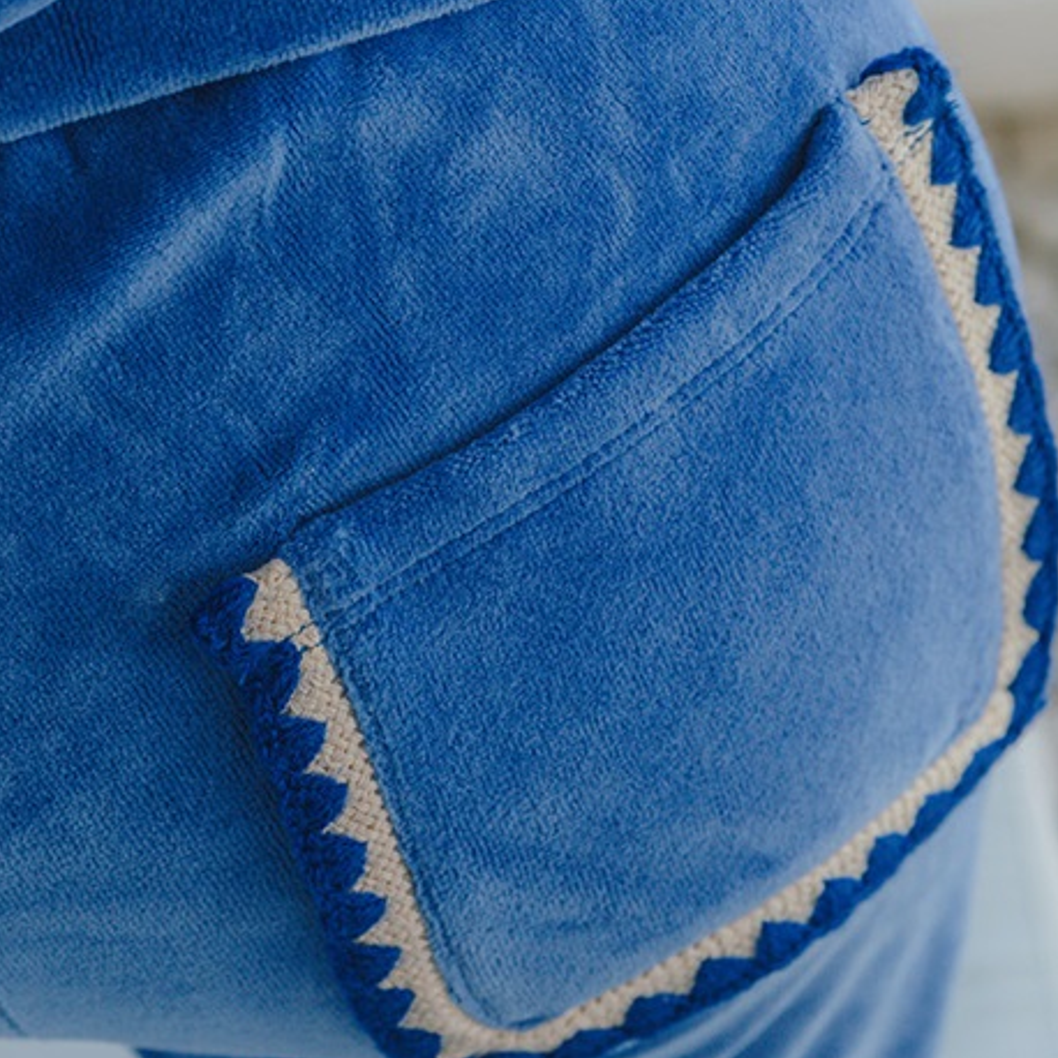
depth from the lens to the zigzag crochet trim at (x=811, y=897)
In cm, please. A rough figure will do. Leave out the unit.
75
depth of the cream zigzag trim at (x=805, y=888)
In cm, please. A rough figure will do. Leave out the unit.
74
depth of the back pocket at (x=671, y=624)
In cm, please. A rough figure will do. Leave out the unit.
69
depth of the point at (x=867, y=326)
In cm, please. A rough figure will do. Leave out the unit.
70
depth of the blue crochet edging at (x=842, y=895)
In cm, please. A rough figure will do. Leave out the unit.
75
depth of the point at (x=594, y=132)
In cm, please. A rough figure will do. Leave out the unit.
67
